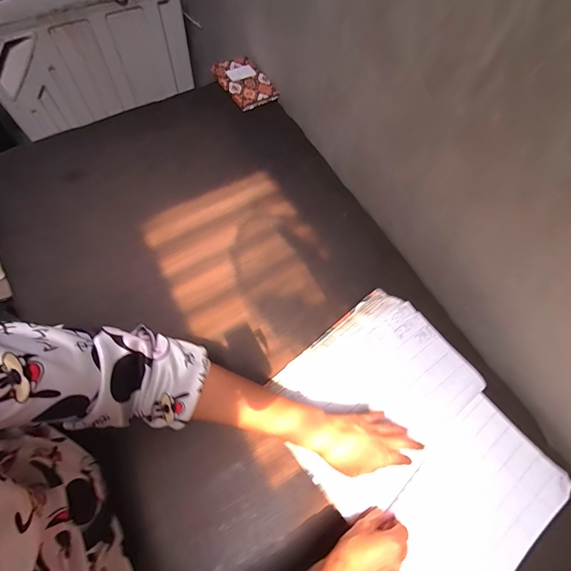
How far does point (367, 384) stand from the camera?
0.56 metres

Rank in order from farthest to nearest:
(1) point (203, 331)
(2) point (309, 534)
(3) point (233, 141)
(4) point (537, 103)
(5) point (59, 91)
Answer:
(5) point (59, 91) → (3) point (233, 141) → (1) point (203, 331) → (2) point (309, 534) → (4) point (537, 103)

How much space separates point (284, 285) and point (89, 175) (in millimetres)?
481

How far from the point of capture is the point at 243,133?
0.81m

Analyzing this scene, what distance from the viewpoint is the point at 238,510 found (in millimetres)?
514

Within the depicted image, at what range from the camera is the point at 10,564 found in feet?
0.66

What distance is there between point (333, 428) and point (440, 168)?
0.42 meters

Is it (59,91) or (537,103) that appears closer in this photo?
(537,103)

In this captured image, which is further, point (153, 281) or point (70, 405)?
point (153, 281)

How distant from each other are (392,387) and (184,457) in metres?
0.35

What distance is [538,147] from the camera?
0.40m

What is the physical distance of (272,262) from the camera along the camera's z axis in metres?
0.66

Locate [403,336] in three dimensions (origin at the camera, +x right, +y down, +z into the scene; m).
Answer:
(0.206, 0.089, 0.589)

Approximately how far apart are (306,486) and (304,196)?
554 millimetres

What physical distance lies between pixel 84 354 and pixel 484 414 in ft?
1.98

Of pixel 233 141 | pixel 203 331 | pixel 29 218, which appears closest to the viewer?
pixel 203 331

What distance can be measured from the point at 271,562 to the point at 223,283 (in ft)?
1.45

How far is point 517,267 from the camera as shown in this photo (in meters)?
0.49

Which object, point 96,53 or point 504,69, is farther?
point 96,53

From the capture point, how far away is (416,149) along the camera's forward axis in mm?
555

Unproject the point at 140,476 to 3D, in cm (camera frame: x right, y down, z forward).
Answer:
(-22.5, 29.5, 52.3)

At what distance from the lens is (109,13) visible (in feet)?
2.62

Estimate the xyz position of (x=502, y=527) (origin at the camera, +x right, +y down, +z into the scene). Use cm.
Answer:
(32.1, 35.9, 50.0)
